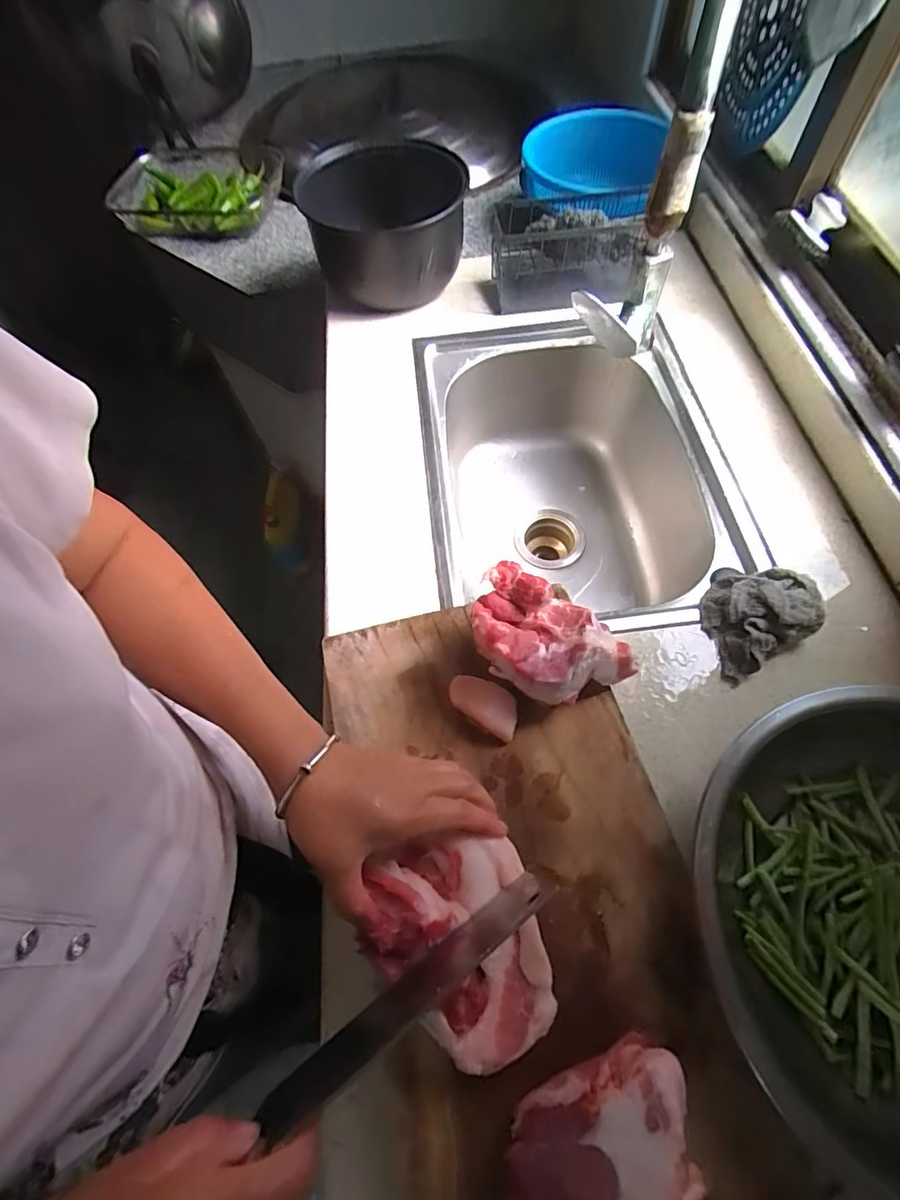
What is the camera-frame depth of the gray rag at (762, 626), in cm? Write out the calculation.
Edge pixels: (699, 623), (824, 623)
Actual size across the view ≈ 11.9 cm
Apparent size = 824 - 699 = 125 px
Focal length ≈ 510 px
Depth = focal length * actual size / apparent size = 510 * 11.9 / 125 = 48.6 cm
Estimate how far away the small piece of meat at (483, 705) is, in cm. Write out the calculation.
Edge pixels: (451, 681), (516, 725)
Actual size across the view ≈ 6.6 cm
Apparent size = sqrt((516 - 451)^2 + (725 - 681)^2) = 78 px
Depth = focal length * actual size / apparent size = 510 * 6.6 / 78 = 43.2 cm
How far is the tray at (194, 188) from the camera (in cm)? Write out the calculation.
Edge pixels: (107, 193), (279, 193)
Actual size across the view ≈ 31.5 cm
Apparent size = 279 - 107 = 172 px
Depth = focal length * actual size / apparent size = 510 * 31.5 / 172 = 93.4 cm
